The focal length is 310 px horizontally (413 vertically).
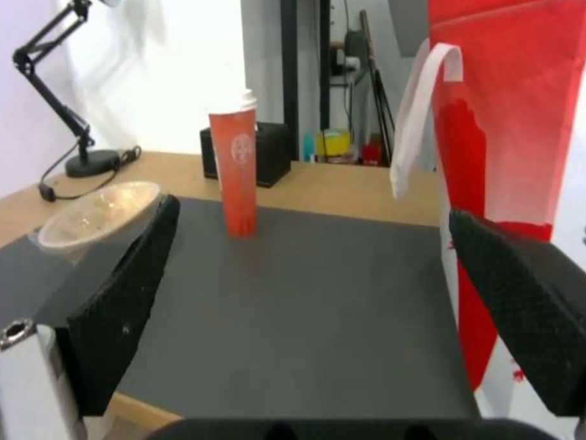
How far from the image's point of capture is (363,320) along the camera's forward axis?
1.290ft

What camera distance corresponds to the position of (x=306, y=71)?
1.252 m

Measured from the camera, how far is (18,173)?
1088 mm

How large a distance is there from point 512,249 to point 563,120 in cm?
15.5

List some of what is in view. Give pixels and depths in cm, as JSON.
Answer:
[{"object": "red paper cup", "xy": [234, 172], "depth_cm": 52.4}, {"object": "takeout bag", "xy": [515, 124], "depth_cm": 21.8}, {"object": "beige pulp bowl", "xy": [95, 214], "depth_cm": 55.9}]

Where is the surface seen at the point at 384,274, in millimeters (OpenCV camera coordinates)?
(136, 60, 465)

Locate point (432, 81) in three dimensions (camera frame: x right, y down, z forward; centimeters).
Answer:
(11.9, -8.9, 26.7)

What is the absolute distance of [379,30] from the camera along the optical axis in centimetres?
258.7

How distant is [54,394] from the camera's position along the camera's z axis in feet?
0.182

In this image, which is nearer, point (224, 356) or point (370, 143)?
point (224, 356)

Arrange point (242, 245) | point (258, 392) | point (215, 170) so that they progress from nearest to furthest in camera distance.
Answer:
point (258, 392) → point (242, 245) → point (215, 170)

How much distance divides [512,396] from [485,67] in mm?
189

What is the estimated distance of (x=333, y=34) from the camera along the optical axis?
2600 mm

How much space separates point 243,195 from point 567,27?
0.438 m

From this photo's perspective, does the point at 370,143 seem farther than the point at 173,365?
Yes

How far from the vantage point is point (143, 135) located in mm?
1065

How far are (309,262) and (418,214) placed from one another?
25.4 centimetres

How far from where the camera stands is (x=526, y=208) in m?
0.216
